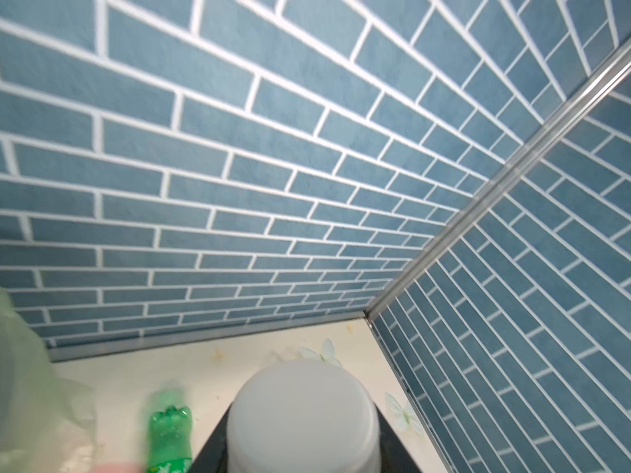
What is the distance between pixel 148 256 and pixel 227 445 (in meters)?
0.372

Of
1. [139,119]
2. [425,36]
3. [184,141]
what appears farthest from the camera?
[425,36]

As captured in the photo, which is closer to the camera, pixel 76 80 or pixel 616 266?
pixel 76 80

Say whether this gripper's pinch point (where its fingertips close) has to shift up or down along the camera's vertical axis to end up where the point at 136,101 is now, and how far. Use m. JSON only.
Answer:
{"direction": "up", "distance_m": 0.174}

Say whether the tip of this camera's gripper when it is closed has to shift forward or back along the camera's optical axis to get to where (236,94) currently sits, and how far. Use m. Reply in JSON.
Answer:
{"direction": "forward", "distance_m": 0.190}

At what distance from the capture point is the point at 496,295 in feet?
2.016

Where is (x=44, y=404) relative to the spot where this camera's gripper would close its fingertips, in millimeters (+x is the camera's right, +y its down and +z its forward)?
(-164, 39, 59)

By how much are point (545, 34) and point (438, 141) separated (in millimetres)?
167

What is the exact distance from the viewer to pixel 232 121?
11.61 inches

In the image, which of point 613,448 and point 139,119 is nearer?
point 139,119

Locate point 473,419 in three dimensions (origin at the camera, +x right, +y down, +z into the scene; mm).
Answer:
(378, 410, 624)

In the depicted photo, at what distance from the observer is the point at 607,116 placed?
0.519 m

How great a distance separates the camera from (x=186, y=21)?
22.7 cm

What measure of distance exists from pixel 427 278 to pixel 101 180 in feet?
2.408

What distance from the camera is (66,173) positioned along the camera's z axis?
0.257 meters

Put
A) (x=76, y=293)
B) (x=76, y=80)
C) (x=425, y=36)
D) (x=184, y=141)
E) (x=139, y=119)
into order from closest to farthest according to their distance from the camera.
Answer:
(x=76, y=80), (x=139, y=119), (x=184, y=141), (x=425, y=36), (x=76, y=293)

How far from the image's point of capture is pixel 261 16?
0.247 m

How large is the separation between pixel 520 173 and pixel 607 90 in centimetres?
16.1

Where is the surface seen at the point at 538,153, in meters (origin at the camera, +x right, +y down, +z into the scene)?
(0.448, -0.153, 0.576)

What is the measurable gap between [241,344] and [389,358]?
458 mm

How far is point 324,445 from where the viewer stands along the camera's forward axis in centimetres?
6.2

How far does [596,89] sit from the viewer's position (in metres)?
0.517

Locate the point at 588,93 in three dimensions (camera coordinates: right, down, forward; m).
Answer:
(0.483, -0.234, 0.522)

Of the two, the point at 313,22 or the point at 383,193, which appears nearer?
the point at 313,22

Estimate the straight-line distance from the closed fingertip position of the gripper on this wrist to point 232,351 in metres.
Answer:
0.503

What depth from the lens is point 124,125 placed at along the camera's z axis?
255mm

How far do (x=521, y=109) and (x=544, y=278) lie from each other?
0.306 metres
